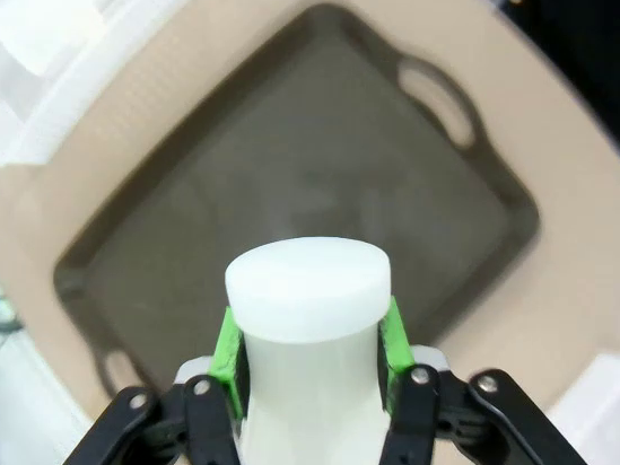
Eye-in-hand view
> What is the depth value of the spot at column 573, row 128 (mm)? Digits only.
334
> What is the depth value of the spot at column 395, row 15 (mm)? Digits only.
349
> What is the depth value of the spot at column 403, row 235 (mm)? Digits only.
344
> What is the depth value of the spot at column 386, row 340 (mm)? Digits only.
120
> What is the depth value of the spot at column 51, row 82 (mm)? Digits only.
377
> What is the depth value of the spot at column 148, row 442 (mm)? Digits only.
94
